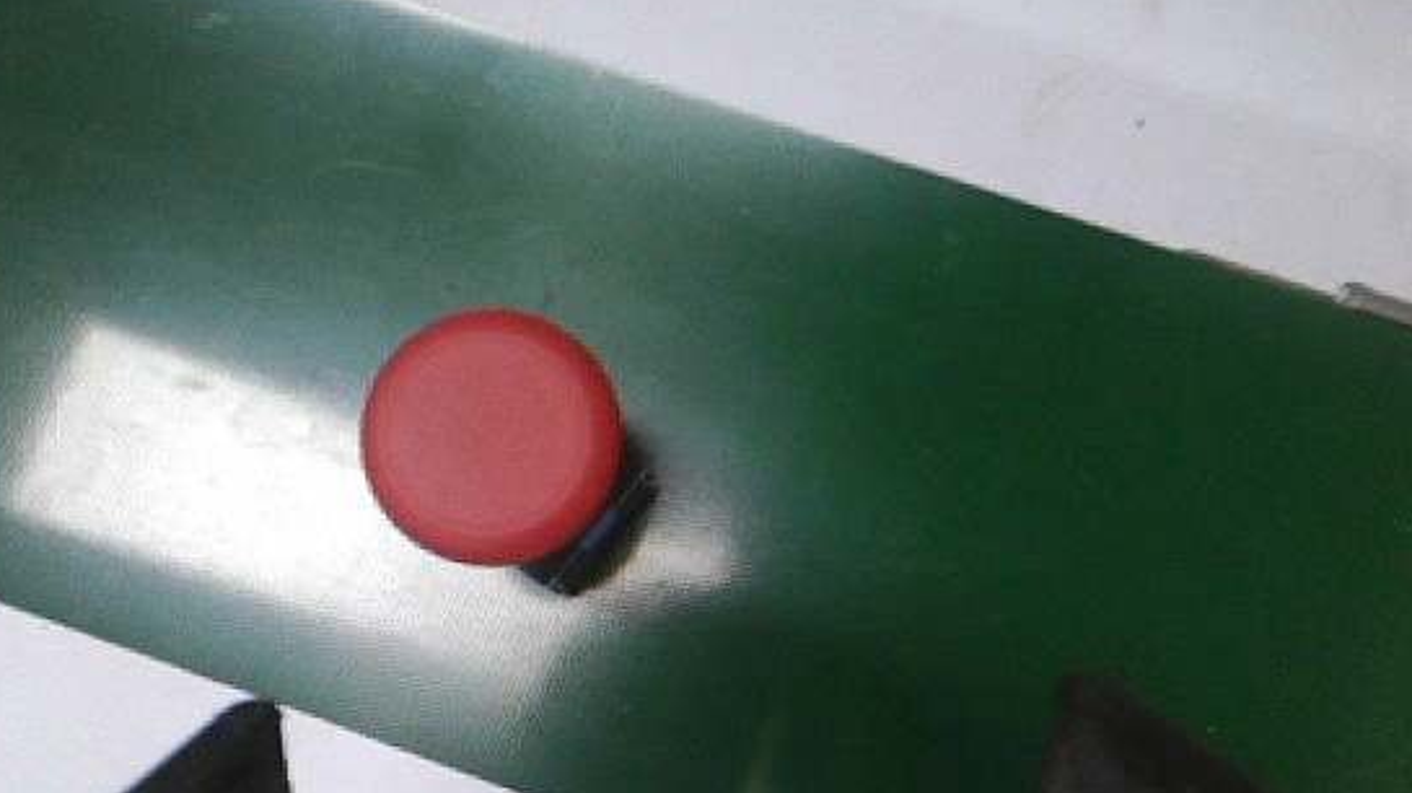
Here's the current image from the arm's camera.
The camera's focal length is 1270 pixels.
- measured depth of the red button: 15.9 centimetres
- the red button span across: 3.3 centimetres
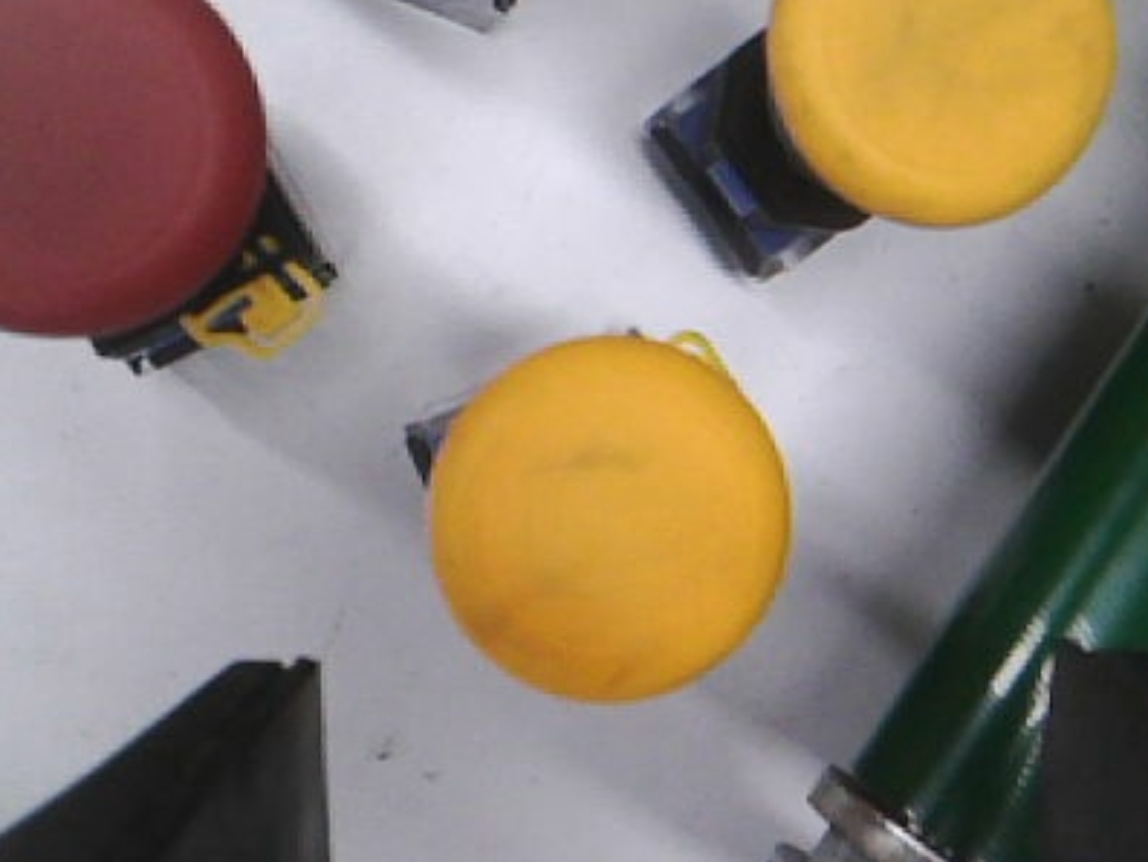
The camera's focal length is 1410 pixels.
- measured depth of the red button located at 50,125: 13.3 centimetres
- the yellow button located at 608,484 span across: 3.7 centimetres
